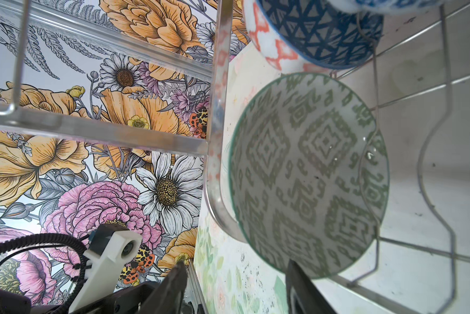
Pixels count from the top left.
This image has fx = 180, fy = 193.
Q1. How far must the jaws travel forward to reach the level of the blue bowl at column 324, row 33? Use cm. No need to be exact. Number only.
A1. 14

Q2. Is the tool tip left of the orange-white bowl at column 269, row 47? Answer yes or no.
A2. yes

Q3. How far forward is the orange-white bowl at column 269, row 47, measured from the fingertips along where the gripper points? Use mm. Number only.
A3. 82

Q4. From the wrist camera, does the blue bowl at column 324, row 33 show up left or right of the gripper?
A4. right

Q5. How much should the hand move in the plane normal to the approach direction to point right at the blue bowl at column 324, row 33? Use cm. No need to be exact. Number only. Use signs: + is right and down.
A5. (9, -12)

